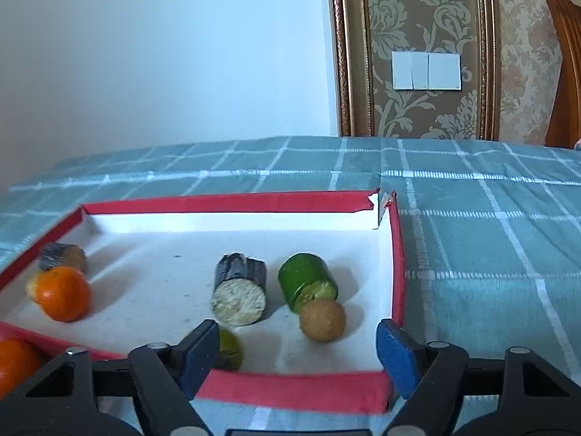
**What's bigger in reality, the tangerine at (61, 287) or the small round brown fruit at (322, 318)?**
The tangerine

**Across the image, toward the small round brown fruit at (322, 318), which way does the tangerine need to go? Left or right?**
Right

